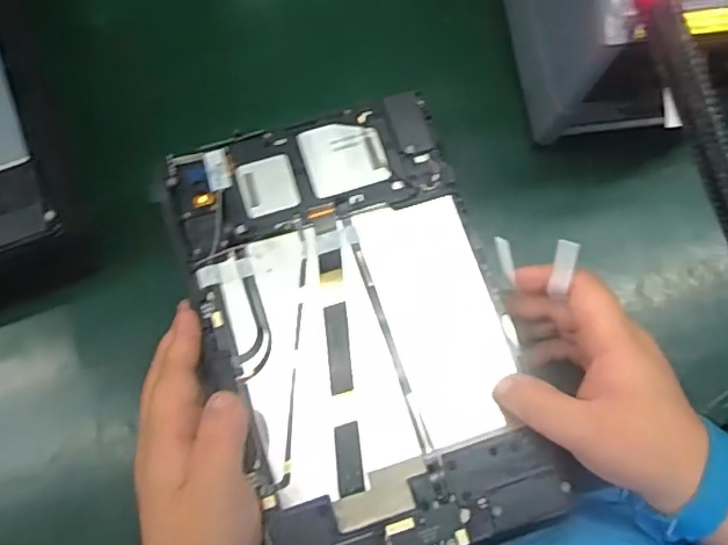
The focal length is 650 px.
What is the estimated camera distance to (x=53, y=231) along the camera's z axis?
0.339m

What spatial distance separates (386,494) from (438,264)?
0.558ft

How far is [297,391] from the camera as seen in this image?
0.320m

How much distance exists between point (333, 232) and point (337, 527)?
0.485 feet

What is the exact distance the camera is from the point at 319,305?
1.095 feet

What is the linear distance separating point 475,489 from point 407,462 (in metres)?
0.035

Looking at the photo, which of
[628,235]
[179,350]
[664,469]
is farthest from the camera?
[628,235]

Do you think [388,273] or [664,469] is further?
[388,273]

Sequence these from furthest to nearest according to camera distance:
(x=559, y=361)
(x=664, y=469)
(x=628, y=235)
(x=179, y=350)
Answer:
(x=628, y=235), (x=559, y=361), (x=179, y=350), (x=664, y=469)

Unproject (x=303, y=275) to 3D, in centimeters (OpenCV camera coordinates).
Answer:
(-3.1, 0.2, 33.9)

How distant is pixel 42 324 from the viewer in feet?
1.212

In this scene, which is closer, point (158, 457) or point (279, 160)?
point (158, 457)

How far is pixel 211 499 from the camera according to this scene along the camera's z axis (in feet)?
0.895

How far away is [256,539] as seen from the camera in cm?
28.7

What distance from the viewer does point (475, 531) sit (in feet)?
0.972

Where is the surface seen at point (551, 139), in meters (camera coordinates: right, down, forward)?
(0.113, -0.080, 0.388)

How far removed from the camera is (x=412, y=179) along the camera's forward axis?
35.6cm

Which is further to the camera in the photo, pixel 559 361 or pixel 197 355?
pixel 559 361

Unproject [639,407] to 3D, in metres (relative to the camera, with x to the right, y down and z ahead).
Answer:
(0.126, 0.062, 0.285)

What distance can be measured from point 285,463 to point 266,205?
13.5 cm

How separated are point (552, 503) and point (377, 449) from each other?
88 millimetres

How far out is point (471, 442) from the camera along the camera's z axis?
0.309 meters

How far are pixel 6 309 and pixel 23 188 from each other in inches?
2.64
